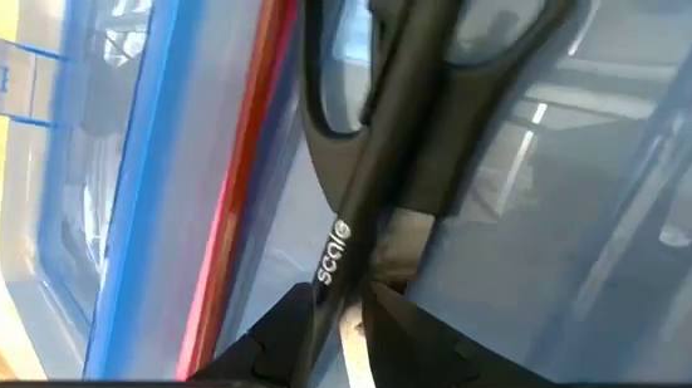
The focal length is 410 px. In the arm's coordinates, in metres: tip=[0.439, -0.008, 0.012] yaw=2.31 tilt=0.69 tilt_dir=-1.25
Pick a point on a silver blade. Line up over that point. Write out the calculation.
Silver blade: pixel (362, 384)
Going straight down, the gripper lands at: (338, 298)
Gap right in the image: about 0.003 m
Gap up in the image: about -0.026 m
Image right, in the arm's axes = (cos(yaw), sin(yaw)) = (cos(2.31), sin(2.31)) = (-0.674, 0.739)
Image up, in the arm's axes = (-sin(yaw), cos(yaw)) = (-0.739, -0.674)
Move = gap right * image right + gap up * image up = 0.003 * (-0.674, 0.739) + (-0.026) * (-0.739, -0.674) = (0.017, 0.020) m
New position = tip + move = (0.439, -0.008) + (0.017, 0.020) = (0.456, 0.012) m
Length of the move = sqrt(0.017^2 + 0.020^2) = 0.026 m
Lined up to begin with (within 0.02 m)? 0.026 >= 0.02, so no
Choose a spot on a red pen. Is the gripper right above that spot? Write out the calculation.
Red pen: pixel (235, 215)
Going straight down, the gripper lands at: (338, 298)
Gap right in the image: about -0.043 m
Gap up in the image: about 0.020 m
Image right, in the arm's axes = (cos(yaw), sin(yaw)) = (cos(2.31), sin(2.31)) = (-0.674, 0.739)
Image up, in the arm's axes = (-sin(yaw), cos(yaw)) = (-0.739, -0.674)
Move = gap right * image right + gap up * image up = -0.043 * (-0.674, 0.739) + 0.020 * (-0.739, -0.674) = (0.014, -0.045) m
New position = tip + move = (0.439, -0.008) + (0.014, -0.045) = (0.453, -0.053) m
Length of the move = sqrt(0.014^2 + (-0.045)^2) = 0.047 m
Lined up (within 0.02 m)? 0.047 >= 0.02, so no
